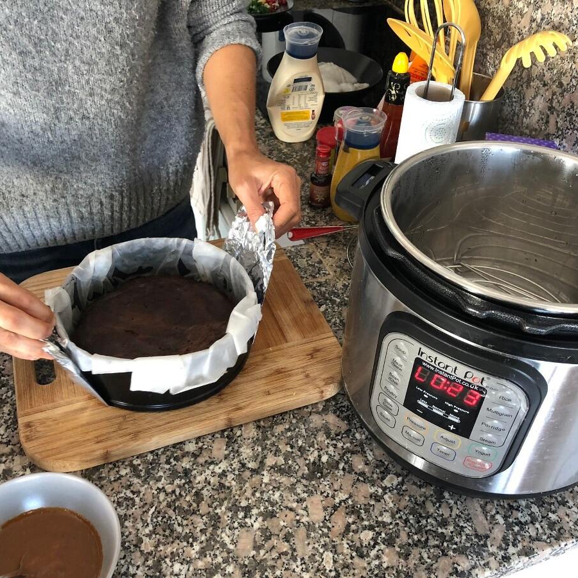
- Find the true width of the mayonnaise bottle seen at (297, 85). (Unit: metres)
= 0.088
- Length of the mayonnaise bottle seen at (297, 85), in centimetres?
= 20.5
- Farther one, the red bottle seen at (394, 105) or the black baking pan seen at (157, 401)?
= red bottle
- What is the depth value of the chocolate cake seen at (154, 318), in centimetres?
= 96.4
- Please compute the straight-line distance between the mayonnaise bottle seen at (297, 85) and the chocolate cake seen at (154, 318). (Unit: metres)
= 0.576
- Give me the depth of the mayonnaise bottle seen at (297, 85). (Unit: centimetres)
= 135.6
